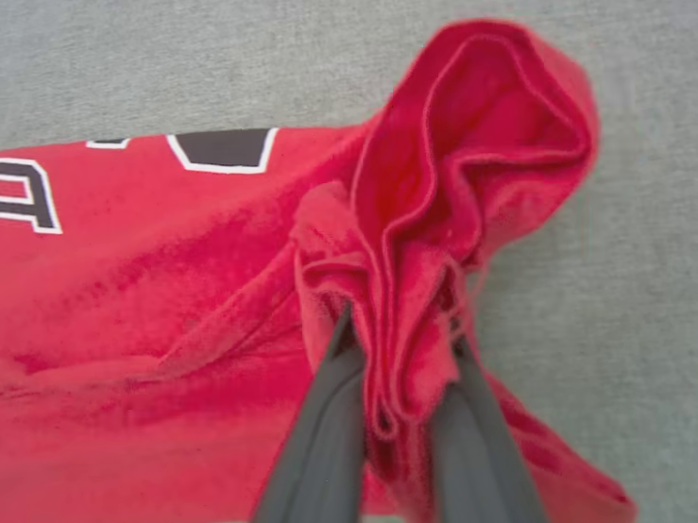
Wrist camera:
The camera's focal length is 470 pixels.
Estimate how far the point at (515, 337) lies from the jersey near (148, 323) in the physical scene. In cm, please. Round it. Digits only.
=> 13
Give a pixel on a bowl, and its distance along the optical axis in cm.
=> not in frame
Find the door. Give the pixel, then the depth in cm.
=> not in view
